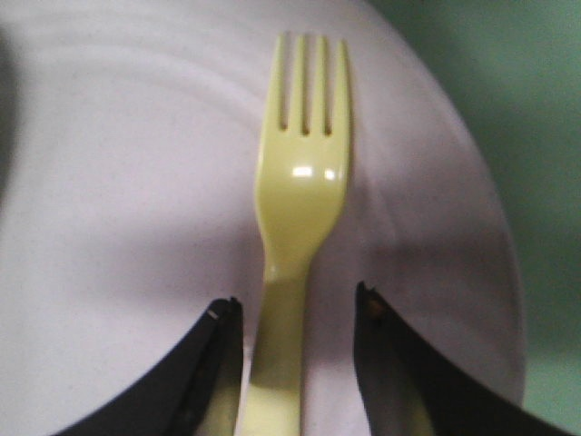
The z-distance from the camera to the spot at column 82, row 160 is 12.9 cm.
The nearer to the camera, of the spot at column 358, row 334 and the spot at column 184, row 383, is the spot at column 184, row 383.
Seen from the camera, of the spot at column 349, row 109 and the spot at column 14, row 261 the further one is the spot at column 14, row 261.
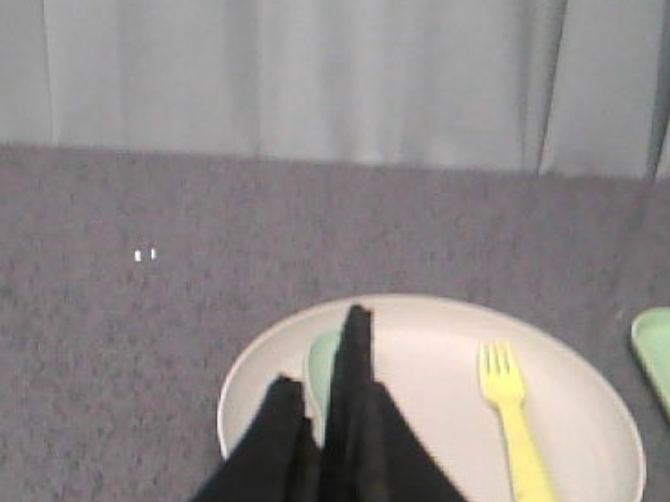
The z-distance from the camera to the spot at column 362, row 84 is 79.6 cm.
The nearer to the camera, of the spot at column 249, row 356 and the spot at column 241, row 271, is the spot at column 249, row 356.
Seen from the camera, of the spot at column 659, row 99 and the spot at column 533, row 439 the further one is the spot at column 659, row 99.
